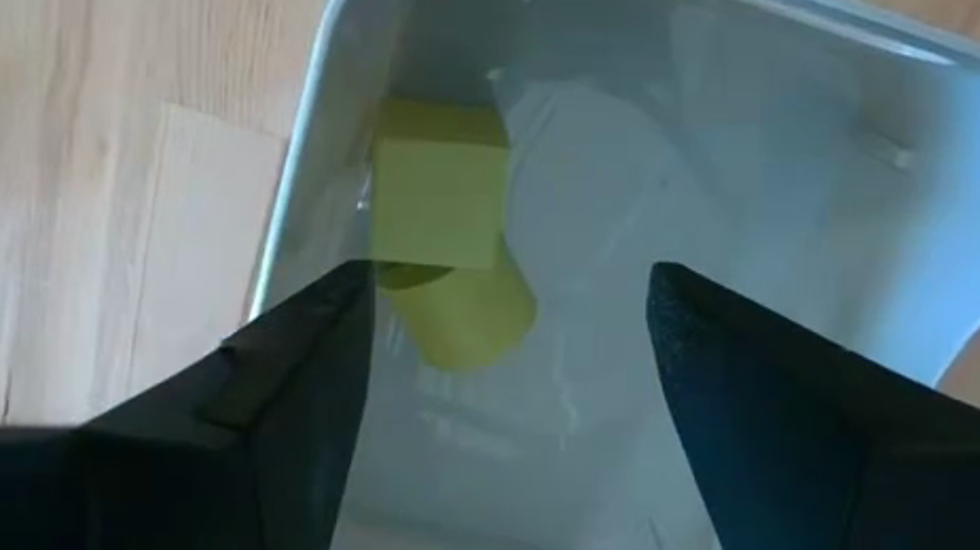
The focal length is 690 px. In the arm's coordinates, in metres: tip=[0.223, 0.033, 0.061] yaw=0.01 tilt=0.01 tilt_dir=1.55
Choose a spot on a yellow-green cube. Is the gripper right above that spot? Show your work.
Yellow-green cube: at (441, 182)
Where the gripper would land: (509, 200)
Error right in the picture: about -0.015 m
Error up in the picture: about 0.004 m
Picture right, in the arm's axes = (cos(yaw), sin(yaw)) = (cos(0.01), sin(0.01)) = (1.000, 0.010)
Picture up, in the arm's axes = (-sin(yaw), cos(yaw)) = (-0.010, 1.000)
Move = error right * picture right + error up * picture up = -0.015 * (1.000, 0.010) + 0.004 * (-0.010, 1.000) = (-0.015, 0.004) m
Target = tip + move = (0.223, 0.033) + (-0.015, 0.004) = (0.208, 0.037) m
Distance to move = sqrt((-0.015)^2 + 0.004^2) = 0.016 m
Lined up (within 0.02 m)? 0.016 < 0.02, so yes
